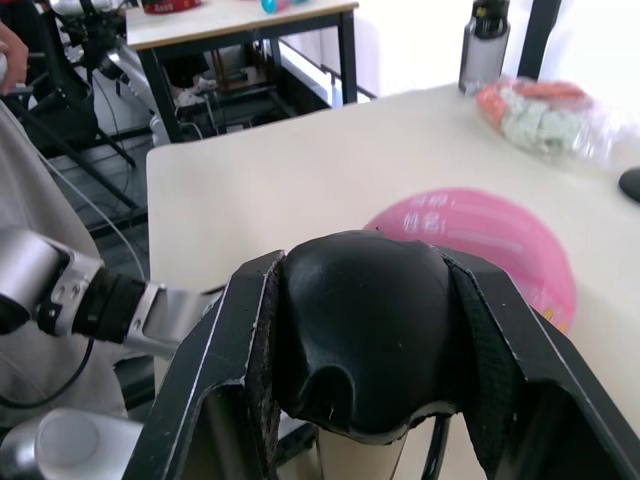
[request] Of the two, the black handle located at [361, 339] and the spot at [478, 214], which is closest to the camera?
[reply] The black handle located at [361, 339].
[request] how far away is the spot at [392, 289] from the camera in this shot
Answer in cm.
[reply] 7 centimeters.
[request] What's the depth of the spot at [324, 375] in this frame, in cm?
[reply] 6 centimeters.
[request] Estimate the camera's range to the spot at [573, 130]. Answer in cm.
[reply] 58 centimeters.
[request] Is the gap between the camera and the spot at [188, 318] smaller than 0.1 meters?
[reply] No.
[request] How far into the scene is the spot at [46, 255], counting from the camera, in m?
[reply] 0.31 meters.
